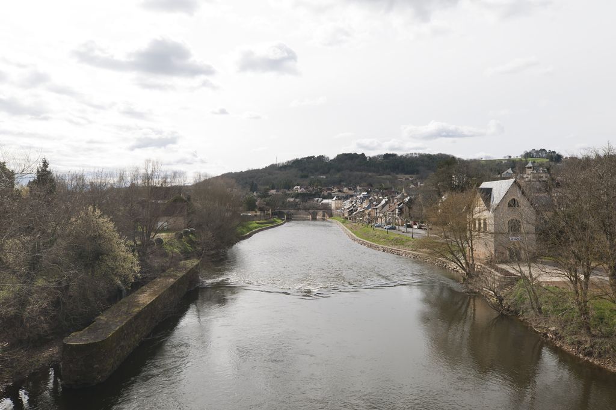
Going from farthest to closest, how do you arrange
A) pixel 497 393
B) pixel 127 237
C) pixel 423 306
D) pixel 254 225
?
pixel 254 225 → pixel 127 237 → pixel 423 306 → pixel 497 393

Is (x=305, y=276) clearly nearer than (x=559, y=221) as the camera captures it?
No

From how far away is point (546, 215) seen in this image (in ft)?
60.8

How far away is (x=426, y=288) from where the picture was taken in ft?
80.9

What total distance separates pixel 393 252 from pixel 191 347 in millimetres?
29305

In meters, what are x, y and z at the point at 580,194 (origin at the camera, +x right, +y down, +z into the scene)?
(11.00, -0.43, 15.03)

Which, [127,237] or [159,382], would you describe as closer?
[159,382]

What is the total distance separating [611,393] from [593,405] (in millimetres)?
1151

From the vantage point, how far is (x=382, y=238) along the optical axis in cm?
4744

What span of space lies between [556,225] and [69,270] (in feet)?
70.2

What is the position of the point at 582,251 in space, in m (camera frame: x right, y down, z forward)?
(10.89, 1.85, 14.77)

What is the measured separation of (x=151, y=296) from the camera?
18188 mm

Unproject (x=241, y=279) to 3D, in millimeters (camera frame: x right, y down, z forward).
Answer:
(-4956, 5583, 27719)

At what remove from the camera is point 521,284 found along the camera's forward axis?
65.3ft

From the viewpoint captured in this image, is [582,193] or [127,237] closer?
[582,193]

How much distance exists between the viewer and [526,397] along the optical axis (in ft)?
37.4

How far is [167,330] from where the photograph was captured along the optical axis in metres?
17.4

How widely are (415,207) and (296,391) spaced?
156 feet

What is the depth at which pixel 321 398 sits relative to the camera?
37.1ft

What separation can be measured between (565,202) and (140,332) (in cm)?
1926

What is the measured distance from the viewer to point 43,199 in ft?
61.2

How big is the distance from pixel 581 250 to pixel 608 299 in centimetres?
213

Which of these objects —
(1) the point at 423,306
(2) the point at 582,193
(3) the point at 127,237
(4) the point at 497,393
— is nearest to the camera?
(4) the point at 497,393
